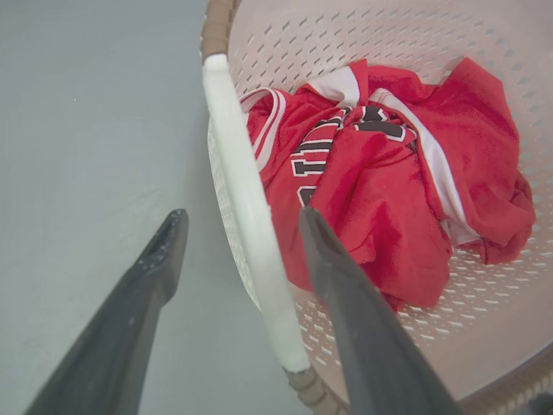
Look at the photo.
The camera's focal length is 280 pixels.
Which is farther from the spot the photo was taken from, the surface at column 406, row 131 or the surface at column 279, row 53? Answer: surface at column 406, row 131
Quick one: depth of the surface at column 143, row 200? In inches, please. Digits only. Answer: 9.8
Can you tell if the surface at column 59, row 89 is more than 7 inches away from the camera? Return a boolean. Answer: True
